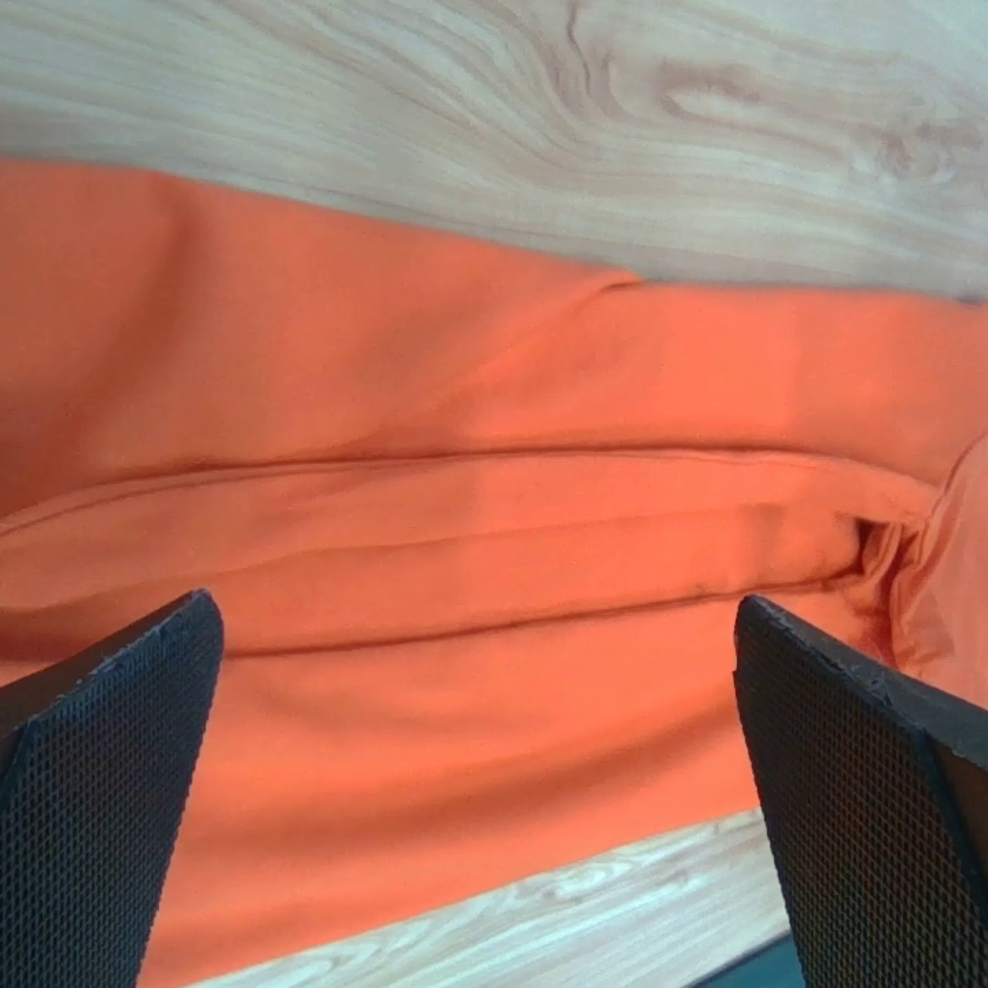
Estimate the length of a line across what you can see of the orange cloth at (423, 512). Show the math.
True span ≈ 21.4 cm
Edges: (368, 928), (460, 237)
Apparent span = sqrt((460 - 368)^2 + (928 - 237)^2) = 697 px
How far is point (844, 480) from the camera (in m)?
0.35
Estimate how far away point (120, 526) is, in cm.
21.1
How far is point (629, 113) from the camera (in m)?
0.28
